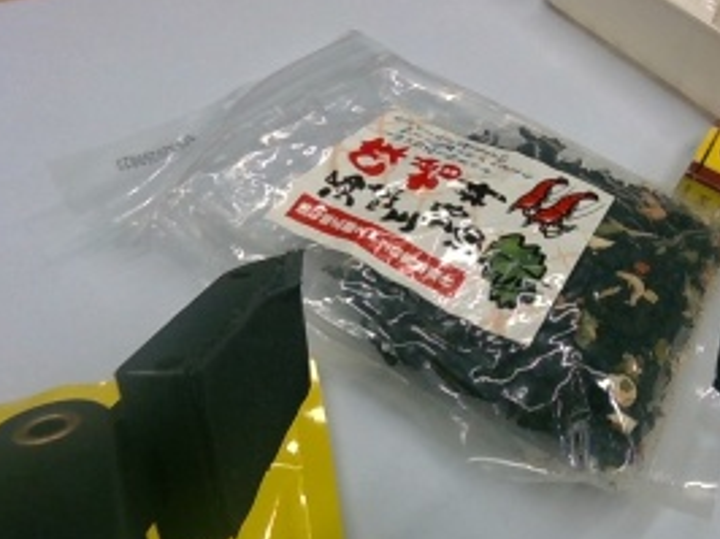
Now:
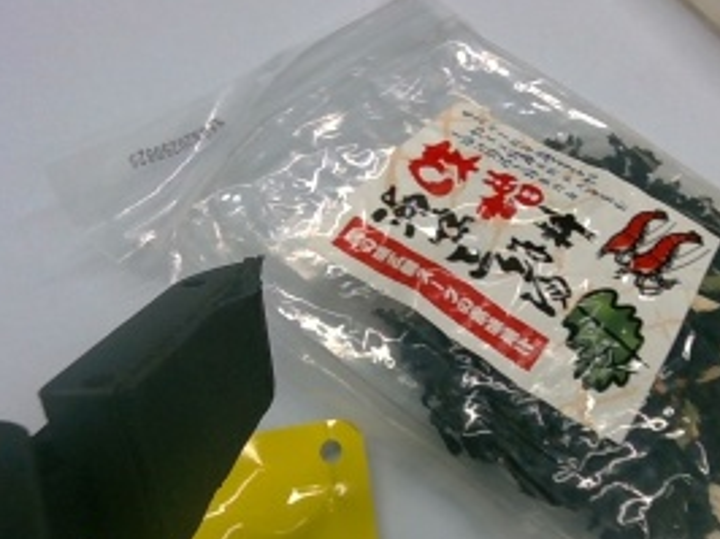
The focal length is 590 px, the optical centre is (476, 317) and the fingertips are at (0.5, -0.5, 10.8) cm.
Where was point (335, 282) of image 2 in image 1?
[288, 242]
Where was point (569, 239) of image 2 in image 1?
[483, 201]
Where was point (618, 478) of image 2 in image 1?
[528, 372]
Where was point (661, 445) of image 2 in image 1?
[564, 345]
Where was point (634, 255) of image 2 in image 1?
[539, 210]
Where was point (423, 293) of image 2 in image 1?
[360, 245]
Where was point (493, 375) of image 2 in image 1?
[421, 302]
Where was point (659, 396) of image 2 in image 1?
[560, 310]
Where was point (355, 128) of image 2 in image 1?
[303, 132]
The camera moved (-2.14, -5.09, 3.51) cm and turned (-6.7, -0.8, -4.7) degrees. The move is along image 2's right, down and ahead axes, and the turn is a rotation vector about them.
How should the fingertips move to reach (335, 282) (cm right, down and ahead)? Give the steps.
Same point in image 1: (288, 242)
Lens distortion: small
With the camera's turn undone = (288, 242) rotated by (6.7, 0.8, 4.7) degrees = (302, 156)
Shift in y = 156 − 282 = -126 px
Pixels from centre = 156 − 317 = -161 px
Depth = (focal length × move down − pixels from centre × move ahead) ÷ shift = (590 × (-5.09) − (-161) × 3.51) ÷ (-126) = (-3003.1 − (-565.11)) ÷ (-126) = -2437.99 ÷ (-126) = 19.3 cm
Right of the camera = (x − centre x) × depth ÷ focal length = (335 − 476) × 19.3 ÷ 590 = -4.6 cm
Down from the camera = (y − centre y) × depth ÷ focal length = (282 − 317) × 19.3 ÷ 590 = -1.1 cm
From the fingertips = (right, down, depth) − fingertips = (-4.6, -1.1, 19.3) − (0.5, -0.5, 10.8) = (-5.1, -0.6, 8.5) cm
Between the fingers? no
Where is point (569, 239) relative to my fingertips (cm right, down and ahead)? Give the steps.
Same point in image 1: (483, 201)
Lens distortion: small
With the camera's turn undone = (483, 201) rotated by (6.7, 0.8, 4.7) degrees = (504, 129)
Shift in y = 129 − 239 = -110 px
Pixels from centre = 129 − 317 = -188 px
Depth = (focal length × move down − pixels from centre × move ahead) ÷ shift = (590 × (-5.09) − (-188) × 3.51) ÷ (-110) = (-3003.1 − (-659.88)) ÷ (-110) = -2343.22 ÷ (-110) = 21.3 cm
Right of the camera = (x − centre x) × depth ÷ focal length = (569 − 476) × 21.3 ÷ 590 = 3.4 cm
Down from the camera = (y − centre y) × depth ÷ focal length = (239 − 317) × 21.3 ÷ 590 = -2.8 cm
From the fingertips = (right, down, depth) − fingertips = (3.4, -2.8, 21.3) − (0.5, -0.5, 10.8) = (2.9, -2.3, 10.5) cm
Between the fingers? no
